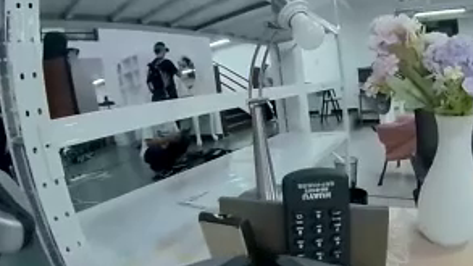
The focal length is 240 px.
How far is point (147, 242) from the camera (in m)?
0.602
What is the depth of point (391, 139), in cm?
209.9
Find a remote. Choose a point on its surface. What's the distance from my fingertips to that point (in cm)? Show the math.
Where the fingertips would meet: at (251, 253), depth ≈ 10.7 cm
Remote: at (317, 216), depth ≈ 17.3 cm
Ahead = object depth - fingertip depth = 17.3 - 10.7 = 6.6 cm
Right of the fingertips ≈ 4.4 cm
Down from the fingertips ≈ 0.4 cm
Distance = √(ahead² + right² + down²) = √(6.6² + 4.4² + 0.4²) = 7.9 cm
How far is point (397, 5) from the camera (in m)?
4.507
